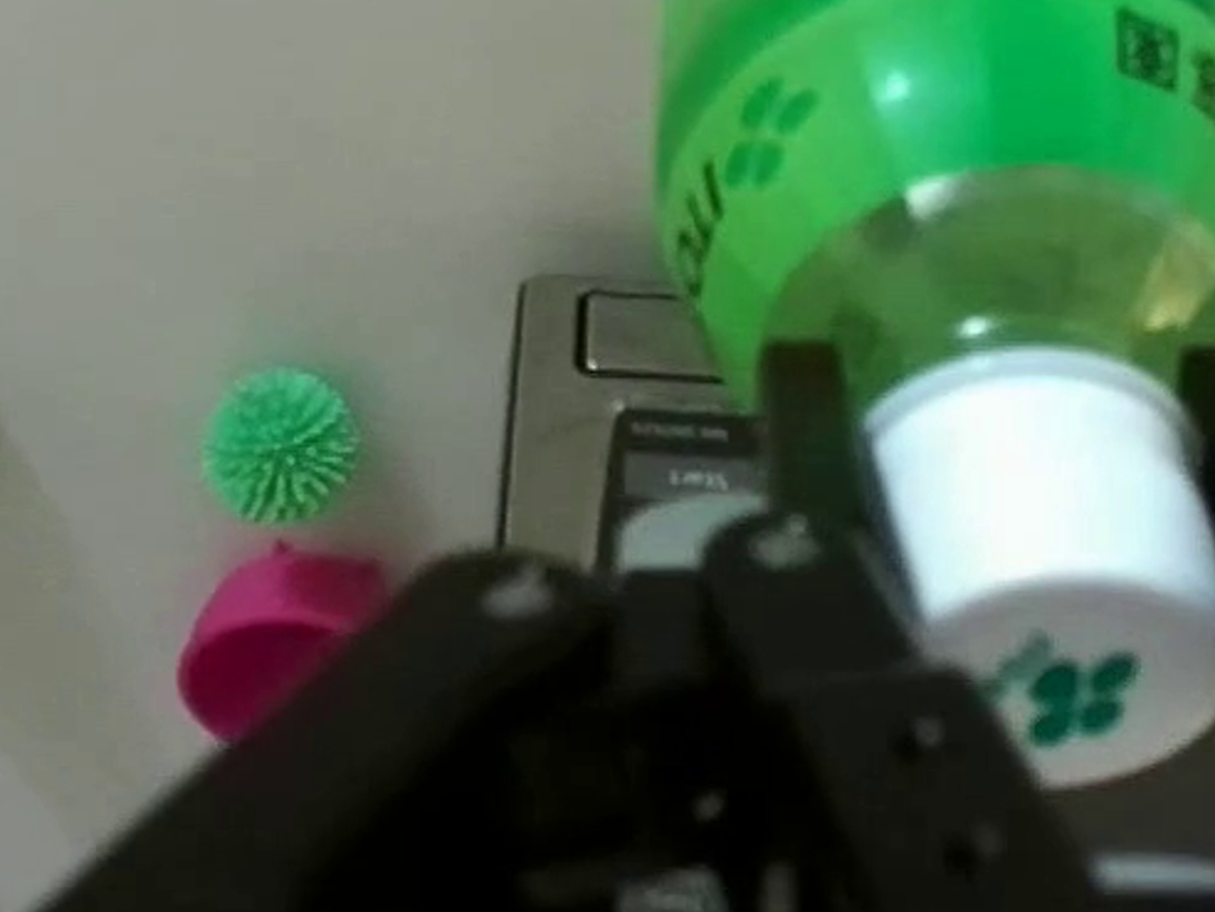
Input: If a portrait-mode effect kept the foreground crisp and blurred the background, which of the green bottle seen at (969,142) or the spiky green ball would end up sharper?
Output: The green bottle
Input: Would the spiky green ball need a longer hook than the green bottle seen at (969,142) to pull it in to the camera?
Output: Yes
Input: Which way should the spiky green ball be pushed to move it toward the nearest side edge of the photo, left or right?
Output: Left
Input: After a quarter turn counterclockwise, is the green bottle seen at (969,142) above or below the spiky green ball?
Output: Above
